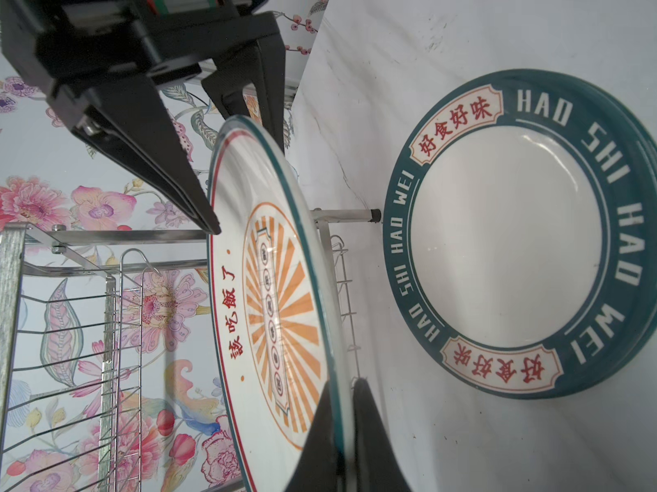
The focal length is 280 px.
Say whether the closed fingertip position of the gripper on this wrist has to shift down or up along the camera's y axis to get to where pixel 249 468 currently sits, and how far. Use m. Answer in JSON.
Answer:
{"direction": "down", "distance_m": 0.084}

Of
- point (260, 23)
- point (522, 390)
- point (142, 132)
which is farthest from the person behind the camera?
point (522, 390)

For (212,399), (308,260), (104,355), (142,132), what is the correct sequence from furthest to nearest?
1. (212,399)
2. (104,355)
3. (142,132)
4. (308,260)

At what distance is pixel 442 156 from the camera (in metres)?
0.23

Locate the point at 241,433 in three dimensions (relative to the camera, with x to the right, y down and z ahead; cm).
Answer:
(-5.9, 12.1, 19.9)

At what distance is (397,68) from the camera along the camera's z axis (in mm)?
301

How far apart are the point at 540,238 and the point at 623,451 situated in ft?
0.37

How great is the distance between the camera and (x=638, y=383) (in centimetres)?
13.4

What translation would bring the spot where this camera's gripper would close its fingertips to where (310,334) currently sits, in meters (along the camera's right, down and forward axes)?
(-0.014, -0.010, 0.038)

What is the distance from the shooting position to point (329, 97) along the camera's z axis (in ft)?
1.56

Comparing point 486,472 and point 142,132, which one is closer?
point 142,132

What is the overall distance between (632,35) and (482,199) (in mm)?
106

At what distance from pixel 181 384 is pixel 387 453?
58.0 cm

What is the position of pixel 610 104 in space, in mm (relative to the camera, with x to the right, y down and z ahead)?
(131, -61, 118)

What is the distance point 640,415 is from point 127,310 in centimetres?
65.8

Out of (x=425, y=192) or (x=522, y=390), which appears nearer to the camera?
(x=522, y=390)

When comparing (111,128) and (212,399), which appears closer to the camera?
(111,128)

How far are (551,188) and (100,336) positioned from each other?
2.155 ft

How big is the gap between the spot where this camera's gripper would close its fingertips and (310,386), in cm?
4.5

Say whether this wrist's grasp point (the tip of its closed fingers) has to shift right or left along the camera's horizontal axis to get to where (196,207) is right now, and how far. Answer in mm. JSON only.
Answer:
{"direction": "left", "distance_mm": 73}

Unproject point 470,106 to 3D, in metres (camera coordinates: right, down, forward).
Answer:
(0.103, -0.095, 0.192)

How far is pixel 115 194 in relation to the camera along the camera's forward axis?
1.850ft

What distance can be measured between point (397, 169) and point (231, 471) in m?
0.58

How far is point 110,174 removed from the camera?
0.57m

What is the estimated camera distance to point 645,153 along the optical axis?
110mm

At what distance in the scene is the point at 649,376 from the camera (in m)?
0.13

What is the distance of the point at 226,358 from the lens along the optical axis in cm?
22.8
